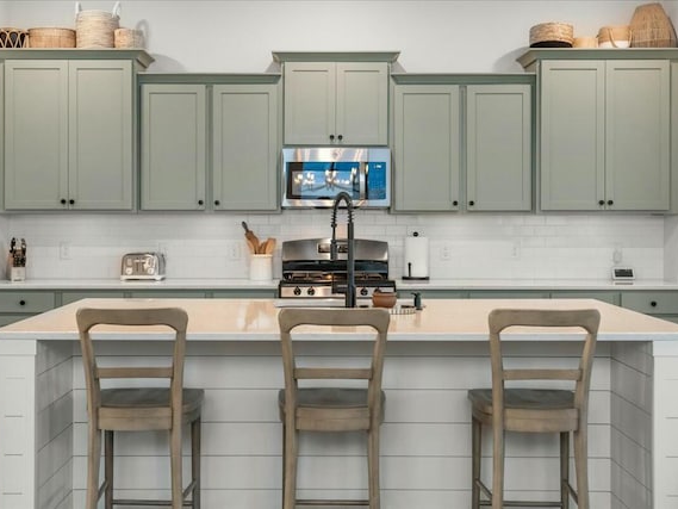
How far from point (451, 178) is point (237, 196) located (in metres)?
1.54

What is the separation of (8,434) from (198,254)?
9.97 feet

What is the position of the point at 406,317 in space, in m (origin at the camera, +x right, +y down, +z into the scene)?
(0.28, 0.26, 3.03)

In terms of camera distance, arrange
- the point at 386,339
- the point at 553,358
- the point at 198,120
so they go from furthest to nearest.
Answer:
the point at 198,120 → the point at 553,358 → the point at 386,339

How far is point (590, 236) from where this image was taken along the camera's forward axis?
563cm

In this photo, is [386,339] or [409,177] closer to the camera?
[386,339]

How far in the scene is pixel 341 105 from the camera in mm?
5196

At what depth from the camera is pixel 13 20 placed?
5536 millimetres

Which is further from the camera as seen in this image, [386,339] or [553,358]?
[553,358]

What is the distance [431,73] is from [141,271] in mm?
2576

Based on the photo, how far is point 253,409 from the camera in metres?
3.00

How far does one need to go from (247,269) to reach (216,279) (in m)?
0.26

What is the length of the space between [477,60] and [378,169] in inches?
49.4

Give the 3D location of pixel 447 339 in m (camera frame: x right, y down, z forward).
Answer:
(0.39, 0.30, 2.61)

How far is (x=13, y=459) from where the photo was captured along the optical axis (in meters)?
2.63

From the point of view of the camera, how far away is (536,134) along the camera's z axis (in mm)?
5229

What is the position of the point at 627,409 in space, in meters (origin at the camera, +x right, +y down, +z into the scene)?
(1.14, 0.61, 2.89)

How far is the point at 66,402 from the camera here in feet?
9.64

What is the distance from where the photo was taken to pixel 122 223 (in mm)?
5581

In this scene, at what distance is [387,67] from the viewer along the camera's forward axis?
520 centimetres

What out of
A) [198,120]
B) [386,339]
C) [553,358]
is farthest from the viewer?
[198,120]

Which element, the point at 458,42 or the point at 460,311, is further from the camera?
the point at 458,42

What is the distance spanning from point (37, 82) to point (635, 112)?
14.1 feet
